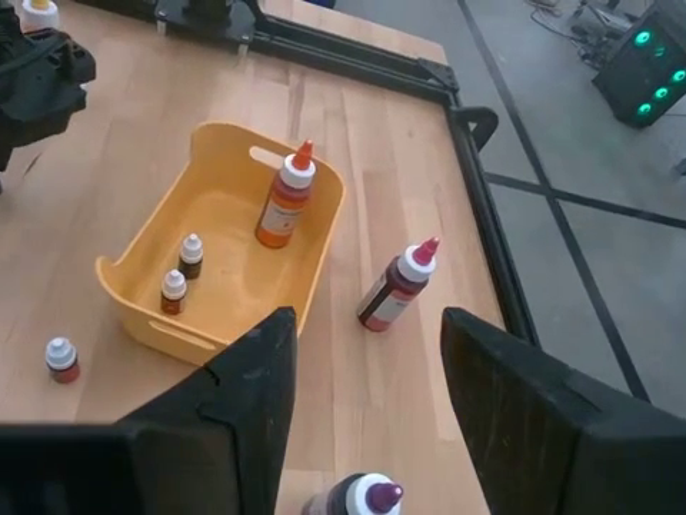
- closer to viewer the spot at pixel <490, 451> vs the spot at pixel <648, 256>: spot at pixel <490, 451>
- the spot at pixel <33, 358> camera depth (centimetres): 32
- the spot at pixel <480, 374> distance from viewpoint (centimetres): 8
- the spot at pixel <339, 27> vs the spot at pixel <57, 32> nearer: spot at pixel <57, 32>
- camera range to the spot at pixel <17, 406> (centimetres): 30
- est. distance the spot at pixel <17, 406> to the spot at pixel <57, 32> (centimetres): 28
- distance between the spot at pixel <339, 27> and the spot at pixel <648, 256> (centimetres): 210
